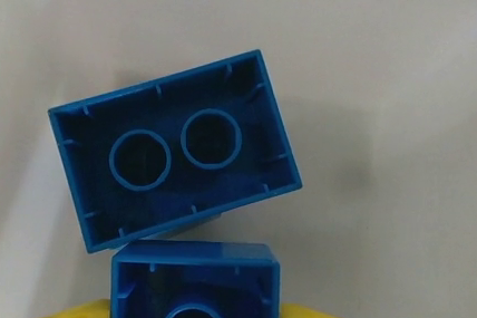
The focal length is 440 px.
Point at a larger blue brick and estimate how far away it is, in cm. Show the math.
Pixel: (174, 151)
Edges: (68, 182), (281, 121)
Size in the image = √((281 − 68)² + (182 − 121)²) = 222 px
Real size ≈ 4.6 cm
Distance from the camera = focal length × real size ÷ size in the image = 440 × 4.6 ÷ 222 = 9.1 cm
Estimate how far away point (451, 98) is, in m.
0.101
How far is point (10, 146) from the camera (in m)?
0.097
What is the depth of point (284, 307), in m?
0.087
